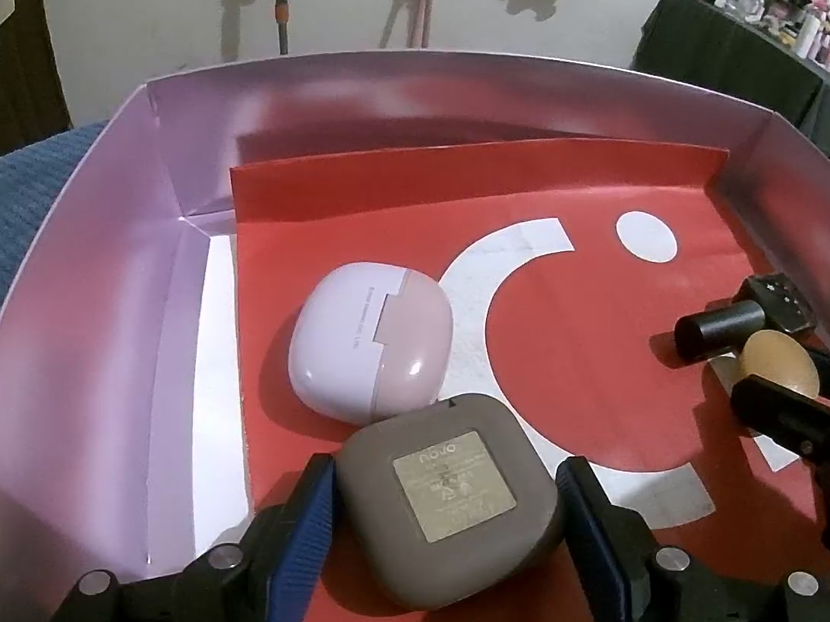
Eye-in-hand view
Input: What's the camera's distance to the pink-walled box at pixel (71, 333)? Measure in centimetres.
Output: 9.2 cm
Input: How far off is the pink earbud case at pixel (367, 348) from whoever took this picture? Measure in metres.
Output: 0.125 m
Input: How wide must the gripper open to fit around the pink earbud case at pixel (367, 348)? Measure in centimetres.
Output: 4.5 cm
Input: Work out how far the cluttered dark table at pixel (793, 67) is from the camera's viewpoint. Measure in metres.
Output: 0.755 m
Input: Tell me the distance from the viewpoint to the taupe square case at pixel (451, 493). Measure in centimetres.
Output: 10.3 cm
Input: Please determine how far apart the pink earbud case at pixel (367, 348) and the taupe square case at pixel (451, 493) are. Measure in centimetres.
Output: 4.5 cm
